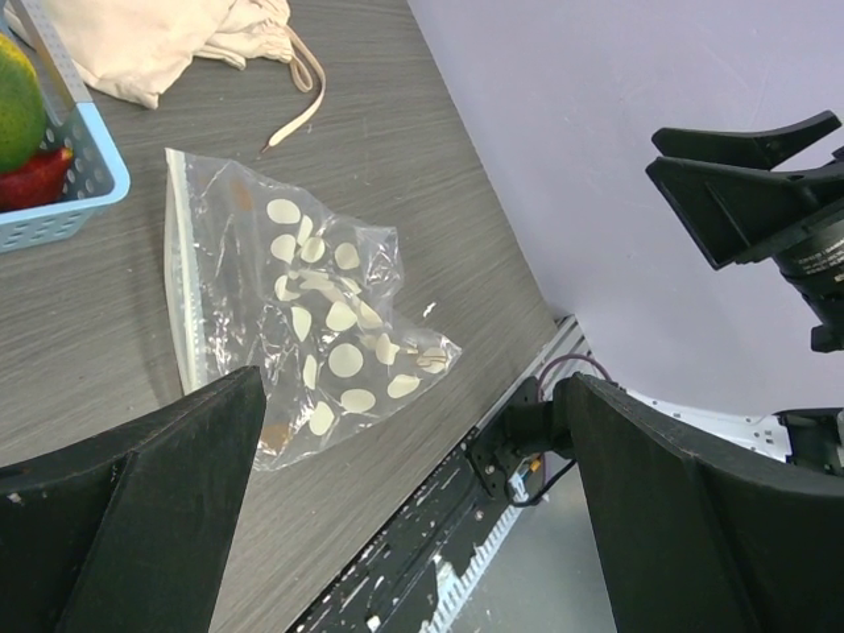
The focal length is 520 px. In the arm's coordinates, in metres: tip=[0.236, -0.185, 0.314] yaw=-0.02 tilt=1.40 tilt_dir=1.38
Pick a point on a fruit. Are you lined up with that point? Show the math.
Fruit: at (21, 106)
Where the gripper would land if lowered vertically: (101, 481)
Offset right in the image ≈ -0.112 m
Offset up in the image ≈ 0.173 m
Image right, in the arm's axes = (cos(yaw), sin(yaw)) = (cos(-0.02), sin(-0.02)) = (1.000, -0.020)
Image up, in the arm's axes = (-sin(yaw), cos(yaw)) = (0.020, 1.000)
Move = offset right · image right + offset up · image up = -0.112 · (1.000, -0.020) + 0.173 · (0.020, 1.000) = (-0.109, 0.175) m
Target = tip + move = (0.236, -0.185) + (-0.109, 0.175) = (0.127, -0.010) m
Distance to move = √((-0.109)² + 0.175²) = 0.206 m
Lined up (within 0.02 m)? 0.206 ≥ 0.02, so no
